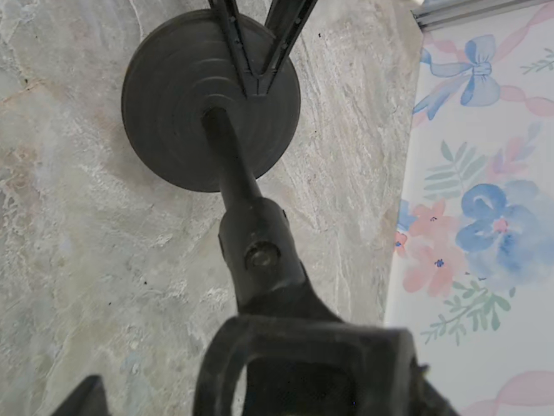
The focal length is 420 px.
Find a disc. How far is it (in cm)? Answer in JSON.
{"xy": [180, 80], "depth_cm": 24.4}
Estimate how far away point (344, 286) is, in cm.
54.2
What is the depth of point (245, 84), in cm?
24.4
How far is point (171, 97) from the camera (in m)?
0.247
